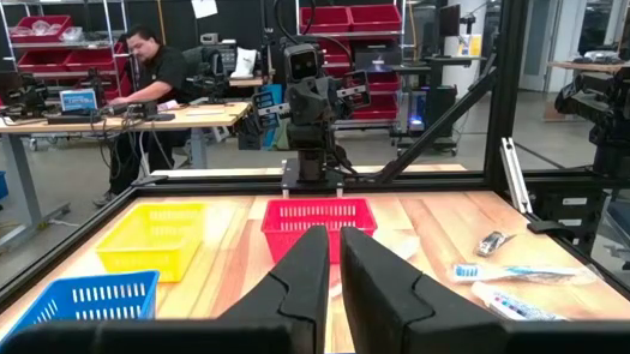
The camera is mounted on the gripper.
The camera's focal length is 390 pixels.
For alignment with the blue basket at pixel (113, 295), what lateral step should the arm take in centimetres?
left by 19.9
How should I move — left/right, up/down — so the gripper aims at the yellow basket at pixel (137, 253) in centimetres?
left by 21.2, down by 19.5
How far away along the pointing direction is the blue basket at pixel (113, 295) from the gripper fingertips in centimetres? Digits only.
22.9
How much farther forward along the gripper's axis is the yellow basket at pixel (137, 253) than the fingertips in centimetres? Digits only.
32.1
